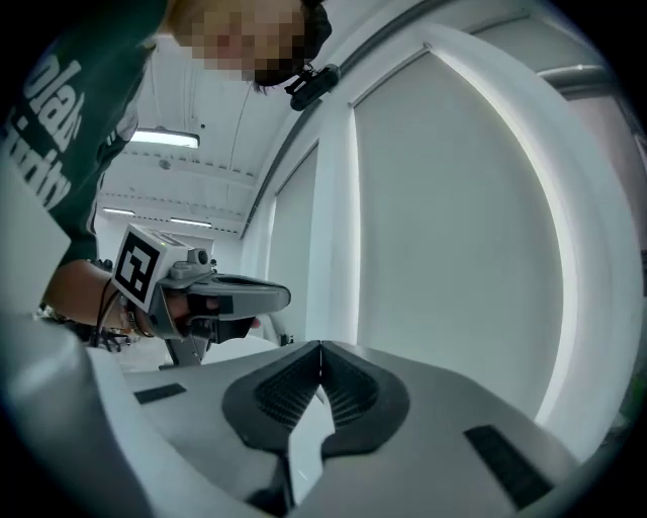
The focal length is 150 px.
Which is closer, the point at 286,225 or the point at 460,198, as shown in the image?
the point at 460,198

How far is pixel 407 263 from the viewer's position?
1.778 feet

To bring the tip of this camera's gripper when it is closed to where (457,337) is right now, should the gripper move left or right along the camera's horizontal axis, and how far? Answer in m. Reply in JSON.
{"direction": "right", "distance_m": 0.413}

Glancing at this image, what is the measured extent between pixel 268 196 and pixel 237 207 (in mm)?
1496

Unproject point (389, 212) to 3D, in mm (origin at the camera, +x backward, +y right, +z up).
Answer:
(-635, 291, 218)

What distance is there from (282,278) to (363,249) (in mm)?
1060

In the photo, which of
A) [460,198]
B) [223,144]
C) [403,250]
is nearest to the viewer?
[460,198]

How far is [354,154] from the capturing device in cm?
85.0

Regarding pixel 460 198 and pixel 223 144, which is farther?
pixel 223 144

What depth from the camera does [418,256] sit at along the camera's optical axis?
20.11 inches

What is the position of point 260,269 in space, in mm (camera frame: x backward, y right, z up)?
(-2043, -895, -109)

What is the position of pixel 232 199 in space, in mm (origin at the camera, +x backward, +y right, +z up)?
(-2802, -1939, 1304)

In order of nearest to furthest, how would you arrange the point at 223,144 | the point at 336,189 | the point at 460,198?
1. the point at 460,198
2. the point at 336,189
3. the point at 223,144

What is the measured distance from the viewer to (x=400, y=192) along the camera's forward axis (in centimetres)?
59.2

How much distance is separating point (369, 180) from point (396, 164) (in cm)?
17.1

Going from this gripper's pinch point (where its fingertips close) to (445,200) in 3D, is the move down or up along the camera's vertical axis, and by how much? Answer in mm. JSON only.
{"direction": "up", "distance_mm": 267}

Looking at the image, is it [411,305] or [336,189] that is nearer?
[411,305]

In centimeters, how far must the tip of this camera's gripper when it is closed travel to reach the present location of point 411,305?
52.2

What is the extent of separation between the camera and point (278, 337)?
4.339 ft

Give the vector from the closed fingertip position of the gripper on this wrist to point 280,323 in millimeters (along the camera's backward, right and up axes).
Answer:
(-1370, -443, -577)

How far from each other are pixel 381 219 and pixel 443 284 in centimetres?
38.9

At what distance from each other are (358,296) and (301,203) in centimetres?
108.4

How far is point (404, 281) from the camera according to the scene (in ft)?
1.778

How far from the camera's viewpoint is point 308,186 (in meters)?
1.344

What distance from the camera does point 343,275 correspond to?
0.705 meters

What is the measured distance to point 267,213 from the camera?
85.62 inches

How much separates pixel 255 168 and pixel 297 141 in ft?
3.343
